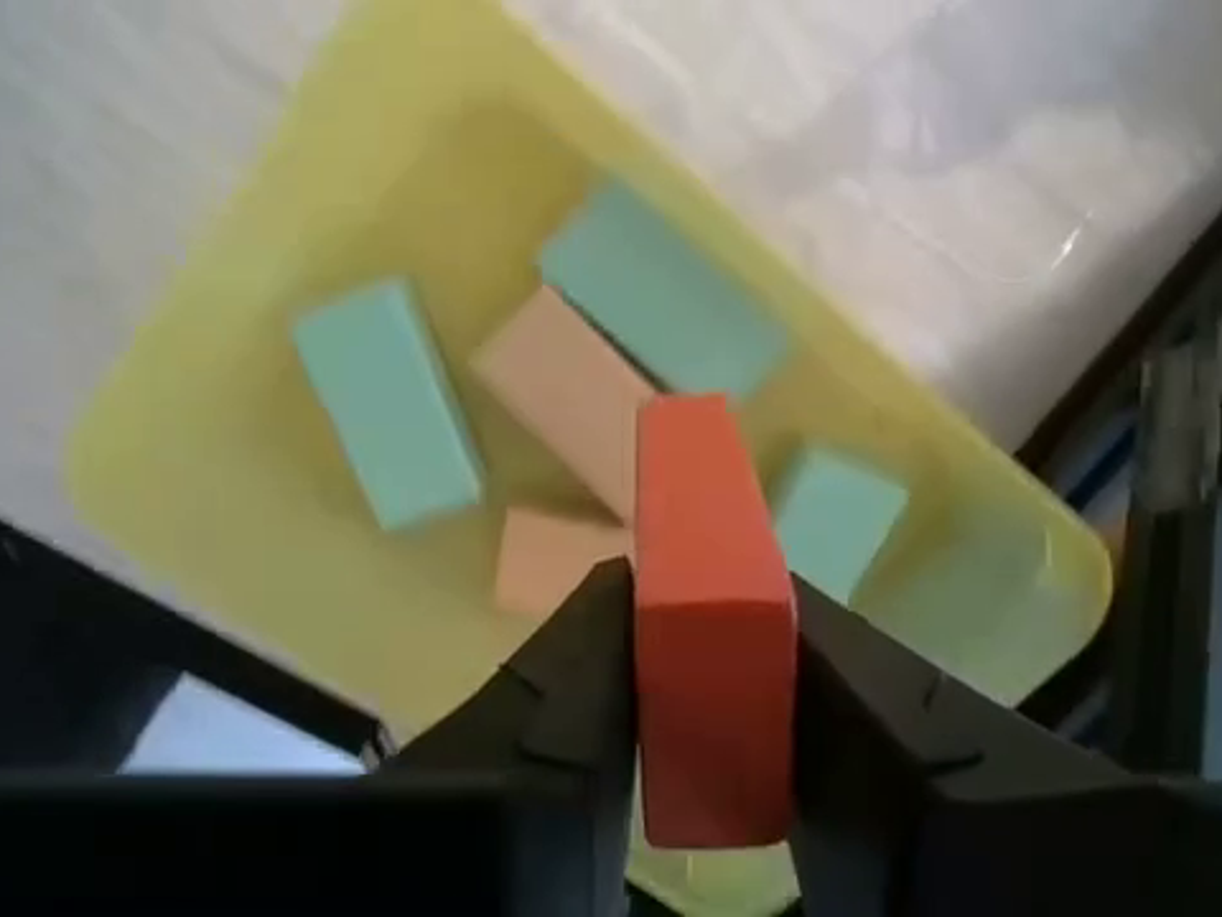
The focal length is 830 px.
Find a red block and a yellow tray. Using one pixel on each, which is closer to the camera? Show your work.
Red block: at (716, 625), depth ~ 7.2 cm
Yellow tray: at (439, 154), depth ~ 20.9 cm
Depths: 7.2 < 20.9
Answer: red block
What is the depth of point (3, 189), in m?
0.21
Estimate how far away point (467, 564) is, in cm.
24.7
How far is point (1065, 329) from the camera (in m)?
0.23
